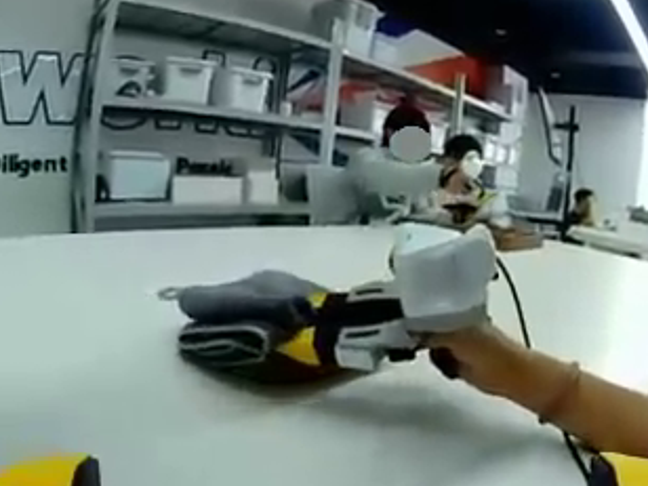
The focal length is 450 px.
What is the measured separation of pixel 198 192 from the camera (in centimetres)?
258.3

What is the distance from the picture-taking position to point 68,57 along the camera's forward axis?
87.41 inches

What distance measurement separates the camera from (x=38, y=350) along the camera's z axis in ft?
1.282

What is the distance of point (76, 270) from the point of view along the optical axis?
0.713m

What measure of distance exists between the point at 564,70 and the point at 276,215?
4.611 meters

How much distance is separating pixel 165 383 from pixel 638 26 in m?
4.166

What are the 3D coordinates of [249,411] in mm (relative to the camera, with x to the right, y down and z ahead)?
(-62, 137, 344)

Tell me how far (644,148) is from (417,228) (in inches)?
249.47

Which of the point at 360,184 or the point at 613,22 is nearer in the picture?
the point at 360,184

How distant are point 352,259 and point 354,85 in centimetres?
303.4

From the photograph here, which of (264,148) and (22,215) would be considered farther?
(264,148)

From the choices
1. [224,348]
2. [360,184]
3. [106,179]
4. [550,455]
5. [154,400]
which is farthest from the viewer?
[106,179]

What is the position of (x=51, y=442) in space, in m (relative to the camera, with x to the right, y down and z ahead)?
(-0.196, 0.139, 0.252)

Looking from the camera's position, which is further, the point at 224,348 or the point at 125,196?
the point at 125,196

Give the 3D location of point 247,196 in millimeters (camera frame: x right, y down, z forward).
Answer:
(-497, -301, 2859)

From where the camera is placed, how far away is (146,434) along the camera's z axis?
28.9 centimetres

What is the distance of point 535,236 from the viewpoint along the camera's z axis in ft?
5.142

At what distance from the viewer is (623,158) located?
5098mm

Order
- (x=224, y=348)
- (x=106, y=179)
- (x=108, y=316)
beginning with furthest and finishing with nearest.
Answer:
(x=106, y=179) → (x=108, y=316) → (x=224, y=348)

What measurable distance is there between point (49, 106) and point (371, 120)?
2.245m

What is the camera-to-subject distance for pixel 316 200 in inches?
80.77

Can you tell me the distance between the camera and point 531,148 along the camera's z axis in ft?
18.561

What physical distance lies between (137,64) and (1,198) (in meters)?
1.124
